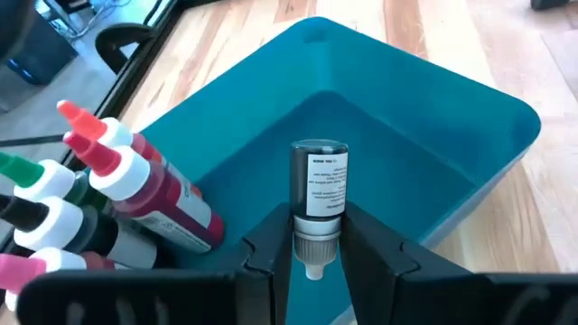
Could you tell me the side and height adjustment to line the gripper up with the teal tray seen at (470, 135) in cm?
The move is 9.7 cm to the right and 1.2 cm up.
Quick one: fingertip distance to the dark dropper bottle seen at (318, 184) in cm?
About 2.4 cm.
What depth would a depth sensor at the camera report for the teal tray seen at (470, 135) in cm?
Roughly 17.5 cm.
